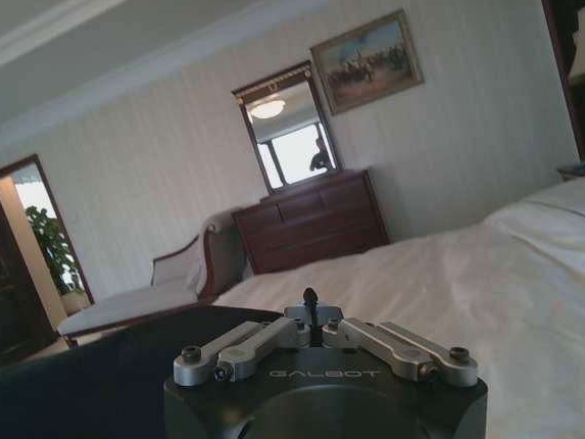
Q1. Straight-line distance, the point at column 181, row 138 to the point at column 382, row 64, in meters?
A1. 1.959

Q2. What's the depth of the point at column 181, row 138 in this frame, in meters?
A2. 3.847

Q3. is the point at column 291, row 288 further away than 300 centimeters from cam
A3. No

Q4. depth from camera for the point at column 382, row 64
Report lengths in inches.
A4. 130.6

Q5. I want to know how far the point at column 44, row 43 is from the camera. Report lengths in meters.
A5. 2.874

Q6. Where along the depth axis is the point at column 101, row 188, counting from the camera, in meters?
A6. 4.143

